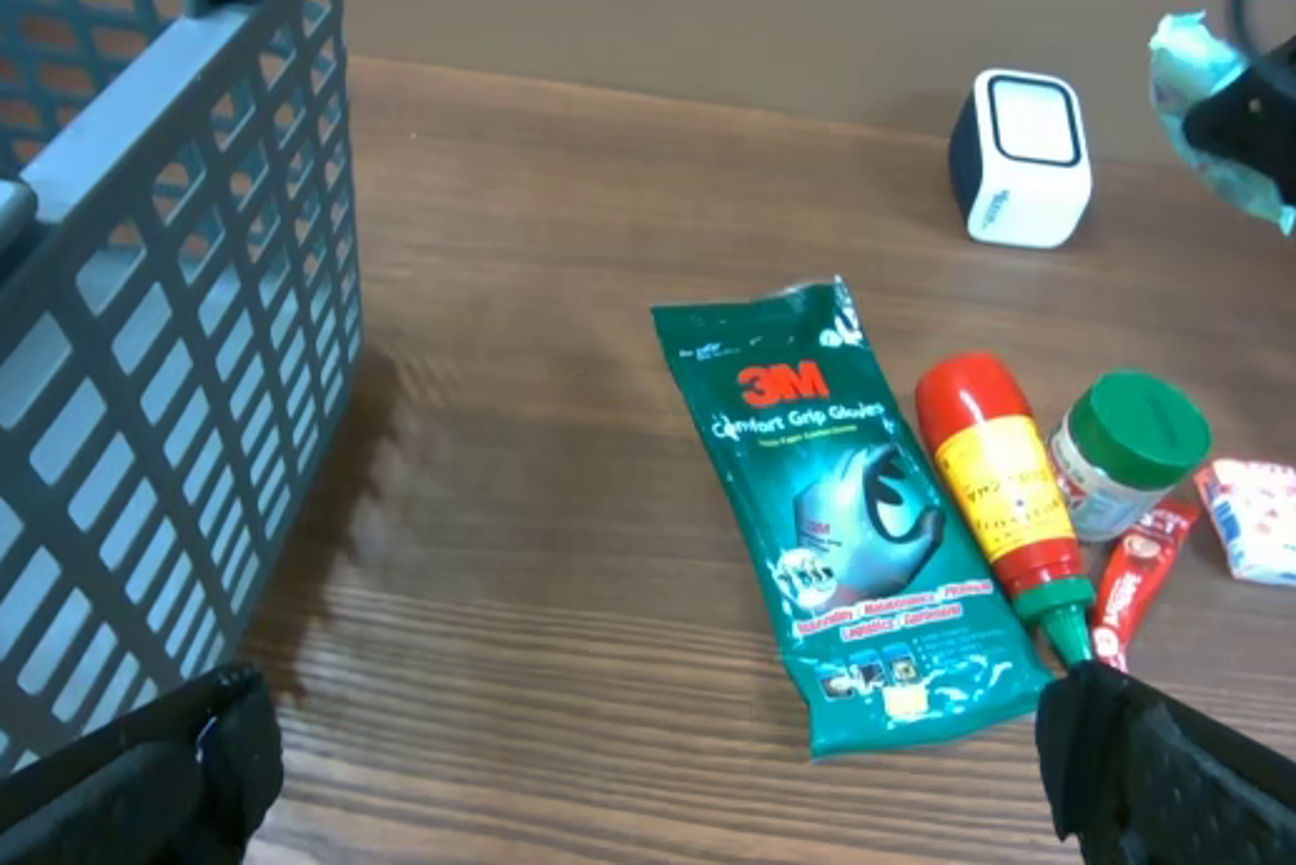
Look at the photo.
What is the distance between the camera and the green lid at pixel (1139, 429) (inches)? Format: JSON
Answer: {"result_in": 16.7}
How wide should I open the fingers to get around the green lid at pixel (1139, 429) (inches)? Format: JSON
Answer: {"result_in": 2.5}
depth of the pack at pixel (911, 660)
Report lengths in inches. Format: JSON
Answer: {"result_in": 15.4}
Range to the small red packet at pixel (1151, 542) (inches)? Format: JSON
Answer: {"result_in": 18.4}
